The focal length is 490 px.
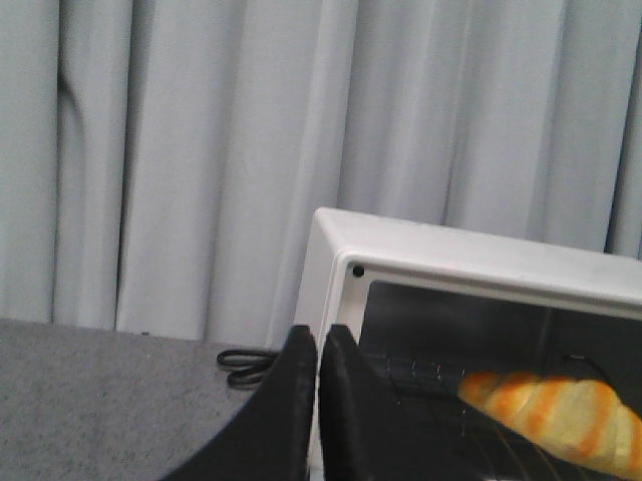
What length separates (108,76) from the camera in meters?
0.557

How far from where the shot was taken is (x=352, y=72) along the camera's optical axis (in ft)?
1.954

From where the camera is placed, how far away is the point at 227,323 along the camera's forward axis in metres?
0.641

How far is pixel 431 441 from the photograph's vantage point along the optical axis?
0.070m

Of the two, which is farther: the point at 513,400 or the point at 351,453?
the point at 513,400

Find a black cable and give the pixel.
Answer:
(242, 366)

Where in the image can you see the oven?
(451, 256)

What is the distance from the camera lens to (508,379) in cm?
39.1

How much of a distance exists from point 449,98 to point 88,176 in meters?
0.442

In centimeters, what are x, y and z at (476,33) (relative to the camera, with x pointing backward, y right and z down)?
(-61.1, 19.0, -22.9)

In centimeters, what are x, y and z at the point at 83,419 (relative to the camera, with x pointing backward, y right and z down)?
(-44.0, -20.9, 17.5)

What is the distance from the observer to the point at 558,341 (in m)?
0.506

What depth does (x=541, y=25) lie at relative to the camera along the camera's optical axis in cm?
57.6

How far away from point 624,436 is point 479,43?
0.452m

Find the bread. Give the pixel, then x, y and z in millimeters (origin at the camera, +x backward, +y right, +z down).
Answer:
[557,422], at (-348, 164, 141)

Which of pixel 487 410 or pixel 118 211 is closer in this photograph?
pixel 487 410

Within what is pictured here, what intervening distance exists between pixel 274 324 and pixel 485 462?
295 mm

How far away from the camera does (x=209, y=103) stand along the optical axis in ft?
1.896

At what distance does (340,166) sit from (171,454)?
34.2cm

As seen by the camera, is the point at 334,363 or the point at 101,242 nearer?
the point at 334,363
